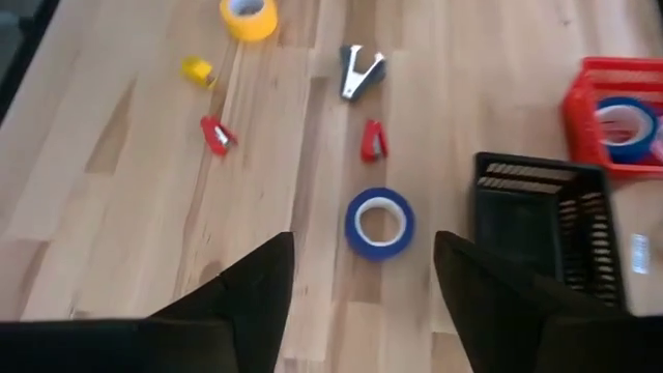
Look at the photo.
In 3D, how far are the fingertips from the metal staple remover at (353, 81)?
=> 27.4 cm.
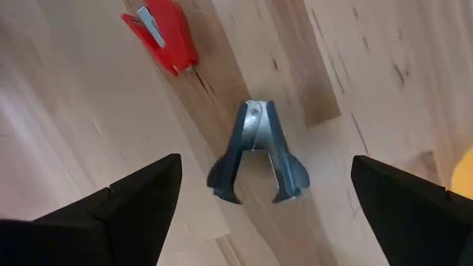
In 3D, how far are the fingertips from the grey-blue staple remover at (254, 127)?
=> 3.8 cm.
